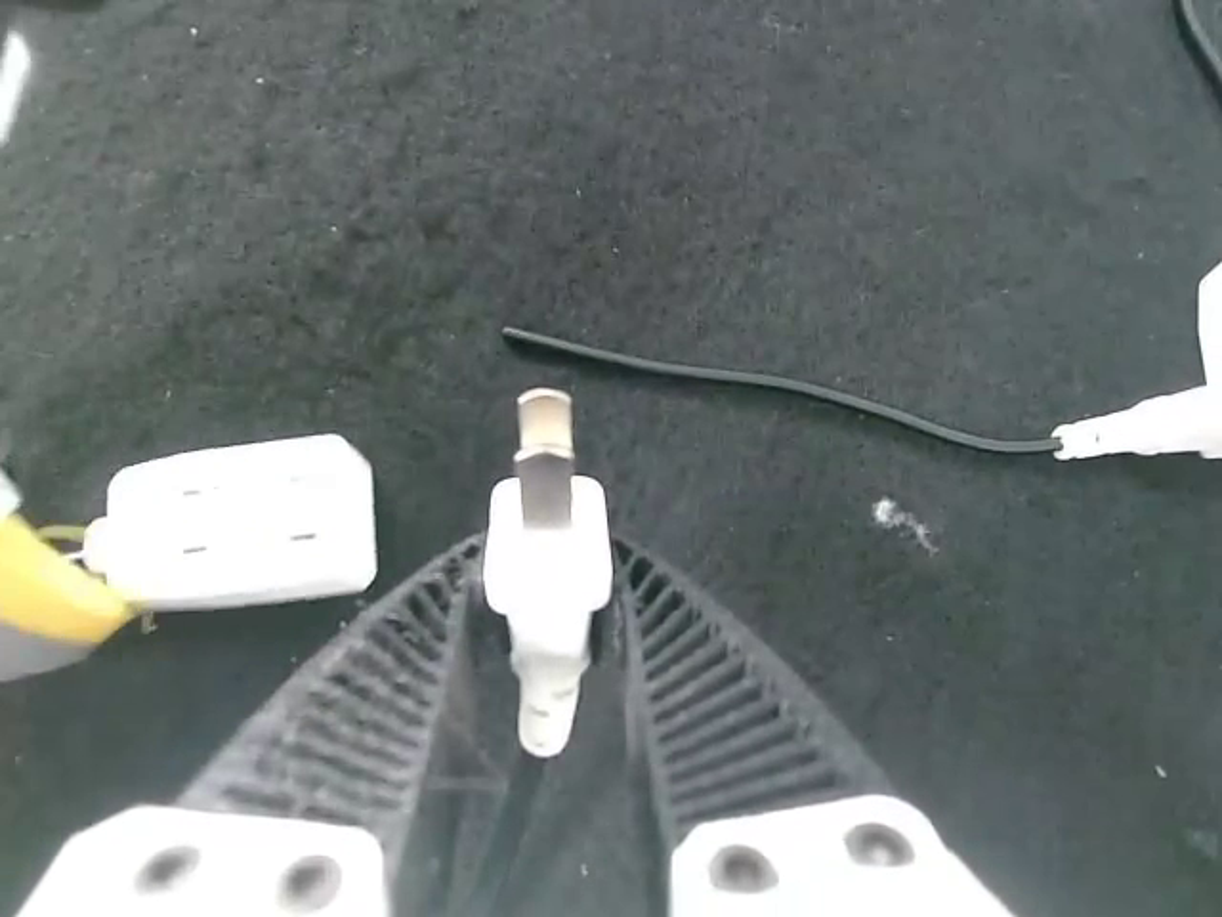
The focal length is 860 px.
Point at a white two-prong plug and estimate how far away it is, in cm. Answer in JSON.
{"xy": [545, 545], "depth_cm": 11.5}
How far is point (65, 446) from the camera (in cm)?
19.4
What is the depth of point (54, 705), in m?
0.180
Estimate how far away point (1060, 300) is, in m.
0.208
